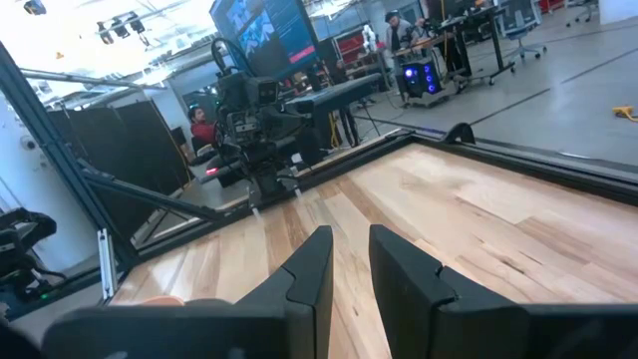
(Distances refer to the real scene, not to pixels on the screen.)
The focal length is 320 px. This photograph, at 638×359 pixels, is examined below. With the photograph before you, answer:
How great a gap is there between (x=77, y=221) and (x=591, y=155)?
491.0 centimetres

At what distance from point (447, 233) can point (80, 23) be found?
5556 mm

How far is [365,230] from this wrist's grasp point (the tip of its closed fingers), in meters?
0.39

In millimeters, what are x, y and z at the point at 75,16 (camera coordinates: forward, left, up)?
(4228, 3235, 2178)

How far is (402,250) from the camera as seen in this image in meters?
0.08

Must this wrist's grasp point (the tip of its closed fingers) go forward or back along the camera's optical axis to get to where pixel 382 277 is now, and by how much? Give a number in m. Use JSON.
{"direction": "back", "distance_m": 0.021}

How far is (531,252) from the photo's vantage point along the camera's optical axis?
32.9cm

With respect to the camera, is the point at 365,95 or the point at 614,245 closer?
the point at 614,245

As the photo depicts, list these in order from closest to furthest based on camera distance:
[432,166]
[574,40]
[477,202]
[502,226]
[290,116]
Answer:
1. [502,226]
2. [477,202]
3. [290,116]
4. [432,166]
5. [574,40]

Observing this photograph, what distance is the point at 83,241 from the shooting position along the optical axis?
3733mm

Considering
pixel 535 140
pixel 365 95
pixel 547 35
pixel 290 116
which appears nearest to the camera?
pixel 290 116

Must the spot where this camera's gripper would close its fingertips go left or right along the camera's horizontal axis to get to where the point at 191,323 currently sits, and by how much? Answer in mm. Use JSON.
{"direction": "left", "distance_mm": 25}

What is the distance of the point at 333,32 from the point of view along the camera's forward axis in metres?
4.88

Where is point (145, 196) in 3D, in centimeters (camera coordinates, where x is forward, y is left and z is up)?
(72.7, 39.6, -3.5)

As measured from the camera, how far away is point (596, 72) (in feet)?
10.73

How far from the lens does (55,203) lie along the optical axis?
358.6 cm

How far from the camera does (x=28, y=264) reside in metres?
0.72

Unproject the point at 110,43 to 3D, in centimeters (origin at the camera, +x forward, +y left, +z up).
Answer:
(446.5, 293.0, 192.4)

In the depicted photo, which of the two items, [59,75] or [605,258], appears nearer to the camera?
[605,258]

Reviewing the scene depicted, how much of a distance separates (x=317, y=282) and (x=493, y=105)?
4056 millimetres

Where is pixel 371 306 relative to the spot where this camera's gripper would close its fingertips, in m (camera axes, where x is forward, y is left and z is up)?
(0.237, -0.045, -0.116)

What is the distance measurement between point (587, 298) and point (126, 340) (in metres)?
0.34

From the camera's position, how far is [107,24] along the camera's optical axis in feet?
14.47

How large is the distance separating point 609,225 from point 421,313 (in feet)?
1.22

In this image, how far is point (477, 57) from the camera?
493.9cm

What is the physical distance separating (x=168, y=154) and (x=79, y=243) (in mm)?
1755
